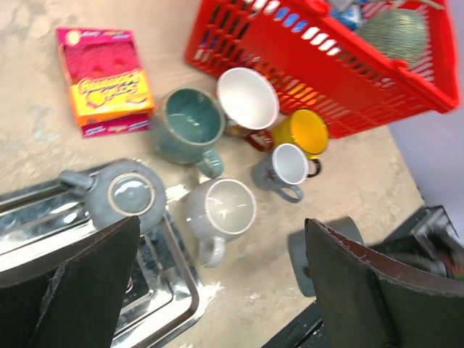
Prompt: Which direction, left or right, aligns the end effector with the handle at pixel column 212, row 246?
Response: The handle at pixel column 212, row 246? left.

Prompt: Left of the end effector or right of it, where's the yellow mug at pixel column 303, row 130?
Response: Confirmed: right.

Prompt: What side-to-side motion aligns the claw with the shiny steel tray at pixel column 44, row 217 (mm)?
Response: Maybe 236 millimeters left.

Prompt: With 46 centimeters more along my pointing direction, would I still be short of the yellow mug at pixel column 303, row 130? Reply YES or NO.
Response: NO

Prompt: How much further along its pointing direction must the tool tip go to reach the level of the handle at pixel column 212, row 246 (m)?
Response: About 0.109 meters, forward only.

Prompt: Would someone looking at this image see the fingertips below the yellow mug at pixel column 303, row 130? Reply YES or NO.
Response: YES.

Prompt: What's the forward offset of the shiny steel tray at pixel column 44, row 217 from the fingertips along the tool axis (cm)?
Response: The shiny steel tray at pixel column 44, row 217 is 11.9 centimeters ahead.

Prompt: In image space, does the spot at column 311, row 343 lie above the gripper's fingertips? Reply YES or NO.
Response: NO.

